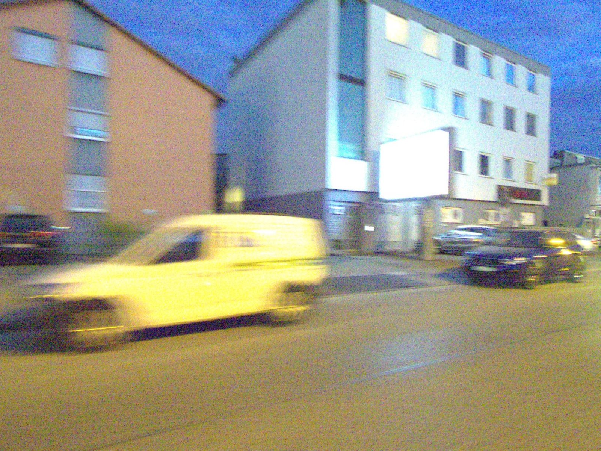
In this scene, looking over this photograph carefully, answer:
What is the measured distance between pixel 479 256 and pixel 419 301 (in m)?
4.01

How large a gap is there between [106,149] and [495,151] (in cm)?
2332

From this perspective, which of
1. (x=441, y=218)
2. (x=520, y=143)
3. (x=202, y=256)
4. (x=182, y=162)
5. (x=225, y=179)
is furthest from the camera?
(x=225, y=179)

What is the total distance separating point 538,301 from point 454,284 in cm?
273

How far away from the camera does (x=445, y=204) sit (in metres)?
22.6

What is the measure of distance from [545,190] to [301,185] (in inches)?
792

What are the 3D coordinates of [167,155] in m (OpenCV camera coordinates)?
(-6.48, -3.28, 17.79)

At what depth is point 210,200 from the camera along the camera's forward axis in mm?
18934

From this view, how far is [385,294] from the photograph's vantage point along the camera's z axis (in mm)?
8980

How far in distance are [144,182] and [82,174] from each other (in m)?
2.58

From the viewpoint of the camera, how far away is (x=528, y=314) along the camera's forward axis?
22.8ft

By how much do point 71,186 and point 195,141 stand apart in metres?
5.89

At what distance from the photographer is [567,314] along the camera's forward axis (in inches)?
269

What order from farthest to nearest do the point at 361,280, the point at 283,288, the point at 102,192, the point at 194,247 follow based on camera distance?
the point at 102,192 → the point at 361,280 → the point at 194,247 → the point at 283,288

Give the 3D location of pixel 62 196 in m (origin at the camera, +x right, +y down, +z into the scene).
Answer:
(-10.19, -1.18, 15.52)

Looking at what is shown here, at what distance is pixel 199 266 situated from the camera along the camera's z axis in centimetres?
532

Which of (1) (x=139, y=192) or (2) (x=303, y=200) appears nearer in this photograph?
(1) (x=139, y=192)

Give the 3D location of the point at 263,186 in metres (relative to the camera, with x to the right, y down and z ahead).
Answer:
(-2.45, -2.42, 24.11)

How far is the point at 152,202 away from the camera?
57.1ft

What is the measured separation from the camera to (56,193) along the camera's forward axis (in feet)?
50.5

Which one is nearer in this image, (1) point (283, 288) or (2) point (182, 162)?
(1) point (283, 288)

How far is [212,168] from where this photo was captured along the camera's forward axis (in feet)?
62.2

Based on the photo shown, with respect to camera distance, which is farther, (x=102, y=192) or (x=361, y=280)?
(x=102, y=192)
